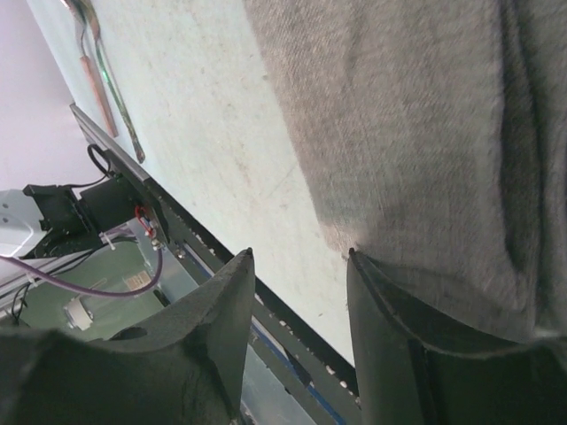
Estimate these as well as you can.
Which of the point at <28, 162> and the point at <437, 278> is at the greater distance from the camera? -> The point at <28, 162>
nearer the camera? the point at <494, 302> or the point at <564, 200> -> The point at <564, 200>
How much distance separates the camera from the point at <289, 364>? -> 335 mm
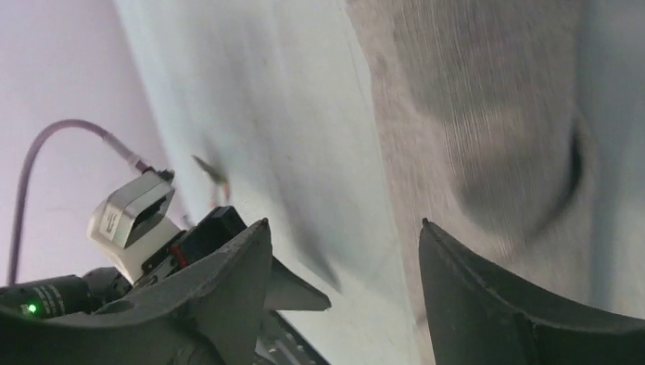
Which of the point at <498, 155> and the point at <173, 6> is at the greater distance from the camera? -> The point at <173, 6>
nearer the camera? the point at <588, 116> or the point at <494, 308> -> The point at <494, 308>
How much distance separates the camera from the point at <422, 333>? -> 240 mm
